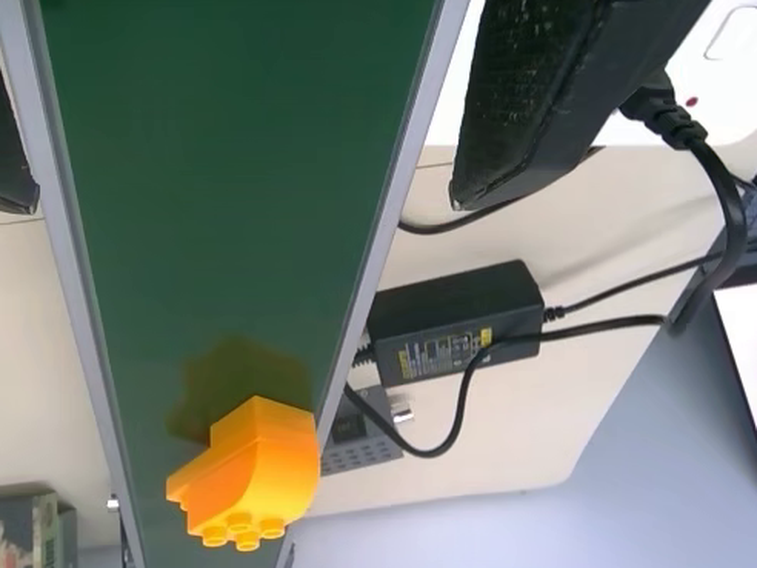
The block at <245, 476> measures 0.065 meters across.
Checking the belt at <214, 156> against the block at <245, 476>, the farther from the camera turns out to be the block.
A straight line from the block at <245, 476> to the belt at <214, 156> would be 0.130 meters long.
